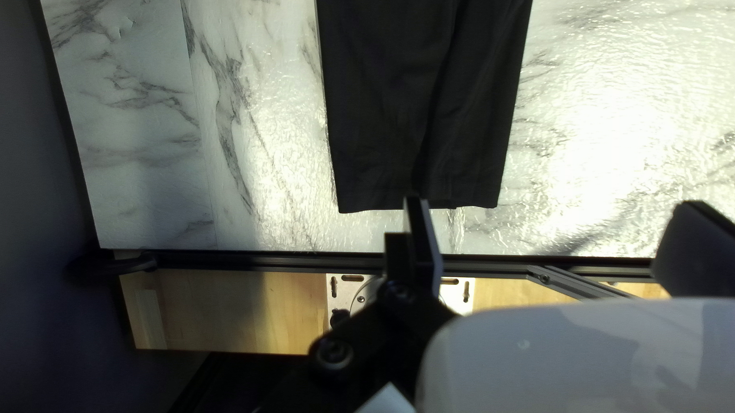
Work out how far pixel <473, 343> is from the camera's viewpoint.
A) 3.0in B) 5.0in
A
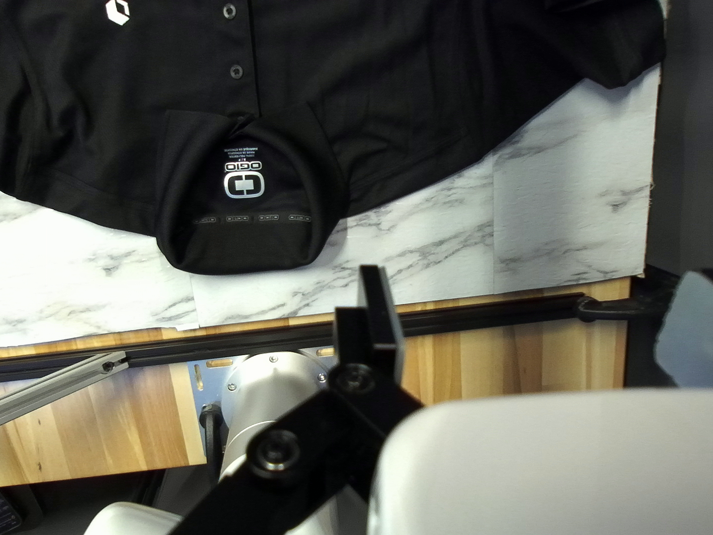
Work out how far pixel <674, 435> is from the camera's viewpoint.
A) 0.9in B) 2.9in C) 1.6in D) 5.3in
B
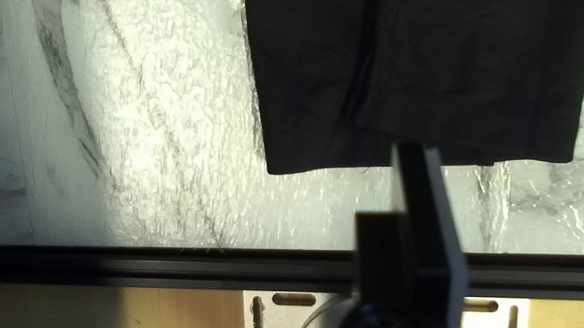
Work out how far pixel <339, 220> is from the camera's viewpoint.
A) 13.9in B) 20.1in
B
